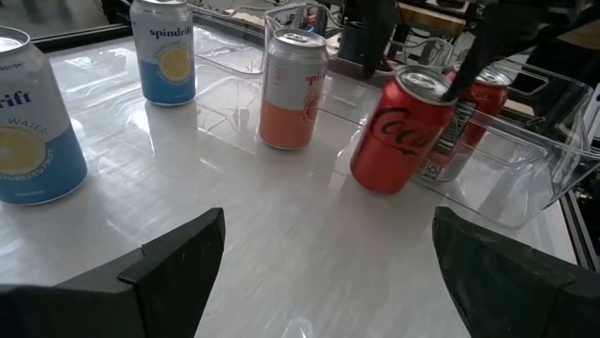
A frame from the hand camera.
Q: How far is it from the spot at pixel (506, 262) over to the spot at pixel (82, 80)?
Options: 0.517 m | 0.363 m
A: 0.517 m
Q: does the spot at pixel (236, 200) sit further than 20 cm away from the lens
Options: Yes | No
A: Yes
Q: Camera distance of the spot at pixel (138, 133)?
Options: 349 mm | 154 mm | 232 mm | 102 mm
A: 349 mm
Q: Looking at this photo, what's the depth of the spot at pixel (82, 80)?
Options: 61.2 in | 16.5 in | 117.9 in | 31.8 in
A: 16.5 in
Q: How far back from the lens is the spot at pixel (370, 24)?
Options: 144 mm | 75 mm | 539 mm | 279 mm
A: 279 mm
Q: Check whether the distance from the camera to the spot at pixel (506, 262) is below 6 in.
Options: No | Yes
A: Yes
